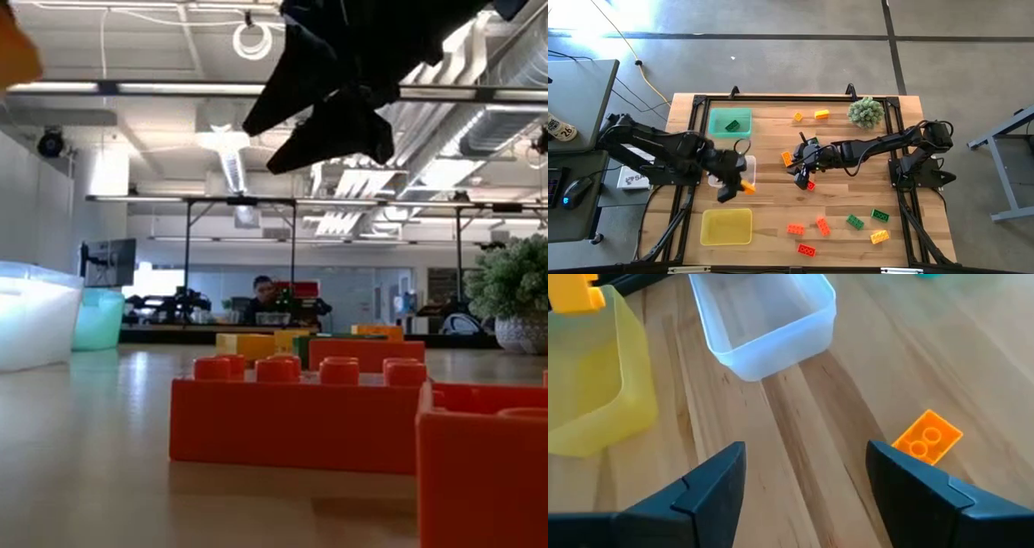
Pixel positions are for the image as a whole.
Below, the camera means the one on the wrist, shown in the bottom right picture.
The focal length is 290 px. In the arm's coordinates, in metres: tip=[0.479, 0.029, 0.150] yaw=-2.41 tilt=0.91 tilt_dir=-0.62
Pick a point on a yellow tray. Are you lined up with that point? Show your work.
Yellow tray: pixel (581, 394)
Spot straight below the gripper: (843, 514)
Offset right in the image: about -0.311 m
Offset up in the image: about 0.150 m
Image right, in the arm's axes = (cos(yaw), sin(yaw)) = (cos(-2.41), sin(-2.41)) = (-0.744, -0.668)
Image up, in the arm's axes = (-sin(yaw), cos(yaw)) = (0.668, -0.744)
Move = offset right * image right + offset up * image up = -0.311 * (-0.744, -0.668) + 0.150 * (0.668, -0.744) = (0.332, 0.096) m
New position = tip + move = (0.479, 0.029) + (0.332, 0.096) = (0.811, 0.125) m
Distance to move = sqrt(0.332^2 + 0.096^2) = 0.346 m
Lined up (within 0.02 m)? 0.346 >= 0.02, so no
